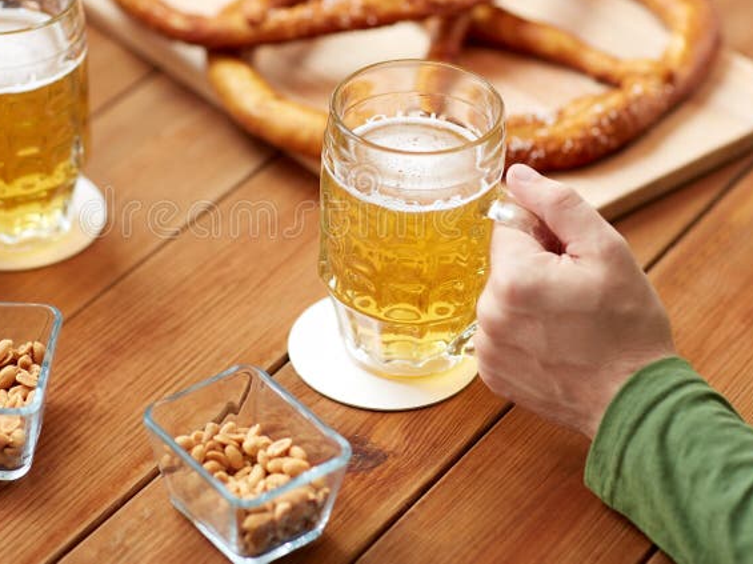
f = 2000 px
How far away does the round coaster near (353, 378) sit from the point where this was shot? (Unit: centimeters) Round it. 103 cm.
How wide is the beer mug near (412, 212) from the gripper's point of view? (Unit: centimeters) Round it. 11 cm.
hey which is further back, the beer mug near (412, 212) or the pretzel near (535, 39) The pretzel.
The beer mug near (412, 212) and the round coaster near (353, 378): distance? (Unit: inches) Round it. 5 in.
